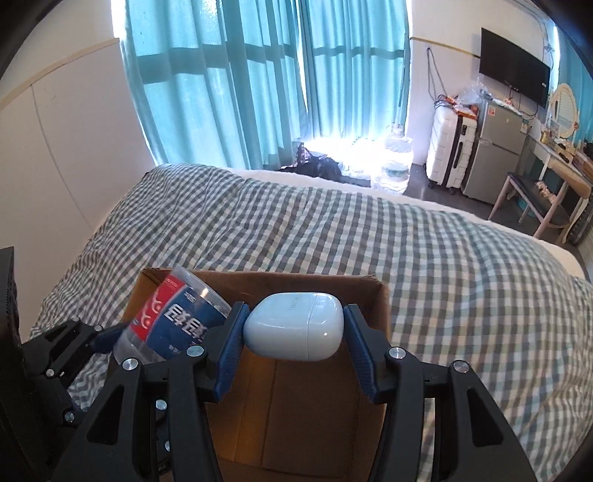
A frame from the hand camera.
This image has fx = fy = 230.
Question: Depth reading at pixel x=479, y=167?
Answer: Somewhere near 1.208 metres.

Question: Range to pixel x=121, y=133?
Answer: I'd estimate 0.514 metres.

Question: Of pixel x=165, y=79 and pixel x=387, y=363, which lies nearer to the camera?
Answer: pixel x=387, y=363

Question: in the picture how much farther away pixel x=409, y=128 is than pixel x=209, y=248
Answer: Around 1.285 metres deeper.

